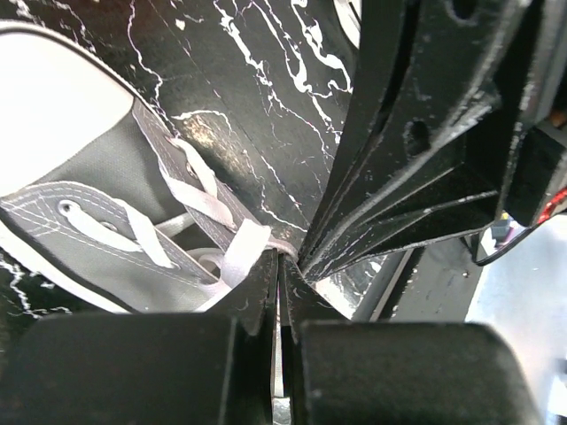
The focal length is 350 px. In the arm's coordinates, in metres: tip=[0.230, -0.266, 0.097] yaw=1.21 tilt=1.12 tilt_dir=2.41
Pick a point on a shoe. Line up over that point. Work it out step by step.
Shoe: at (115, 210)
Spot straight below the gripper: (280, 260)
Offset right in the picture ≈ -0.061 m
Offset up in the picture ≈ 0.019 m
Picture right, in the arm's axes = (cos(yaw), sin(yaw)) = (cos(1.21), sin(1.21)) = (0.353, 0.936)
Picture up, in the arm's axes = (-sin(yaw), cos(yaw)) = (-0.936, 0.353)
Move = offset right * picture right + offset up * picture up = -0.061 * (0.353, 0.936) + 0.019 * (-0.936, 0.353) = (-0.039, -0.050) m
New position = tip + move = (0.230, -0.266) + (-0.039, -0.050) = (0.191, -0.316) m
Distance to move = sqrt((-0.039)^2 + (-0.050)^2) = 0.063 m
Lined up before moving (within 0.02 m)? 0.063 >= 0.02, so no
